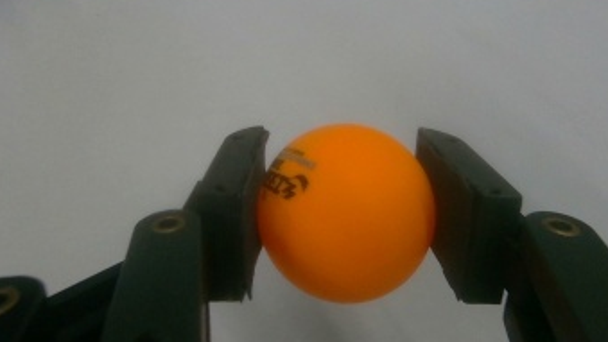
1. If I'm looking through this camera, how far away is the orange ball?
75 mm
2. the orange ball how wide
37 mm
